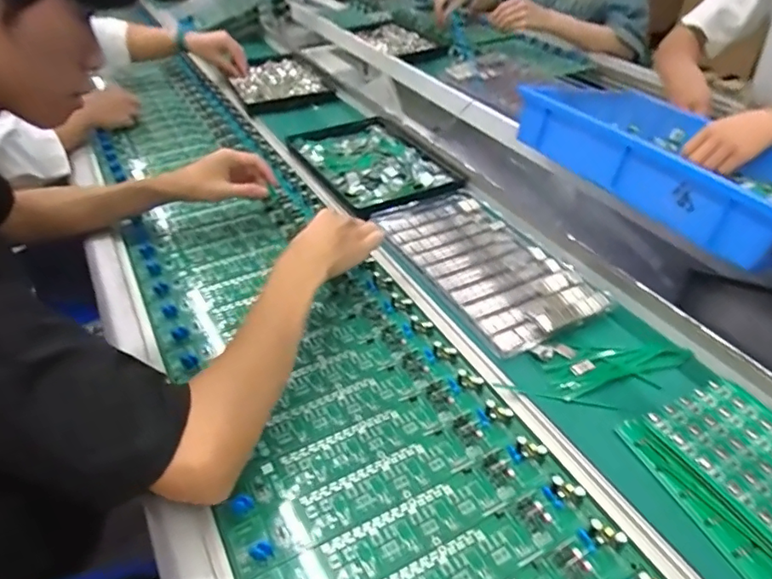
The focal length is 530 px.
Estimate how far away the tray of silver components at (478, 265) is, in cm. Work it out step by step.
Edge pixels: (374, 218), (609, 305)
True size ≈ 32.1 cm
Size in the image = √((609 - 374)² + (305 - 218)²) = 251 px
Distance from the camera = focal length × true size / size in the image = 530 × 32.1 / 251 = 67.8 cm
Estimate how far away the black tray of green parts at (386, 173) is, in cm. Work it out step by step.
Edge pixels: (287, 143), (462, 186)
True size ≈ 29.5 cm
Size in the image = √((462 - 287)² + (186 - 143)²) = 180 px
Distance from the camera = focal length × true size / size in the image = 530 × 29.5 / 180 = 86.9 cm
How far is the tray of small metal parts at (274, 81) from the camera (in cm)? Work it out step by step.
Edge pixels: (236, 93), (321, 76)
True size ≈ 19.0 cm
Size in the image = √((321 - 236)² + (93 - 76)²) = 87 px
Distance from the camera = focal length × true size / size in the image = 530 × 19.0 / 87 = 115.7 cm
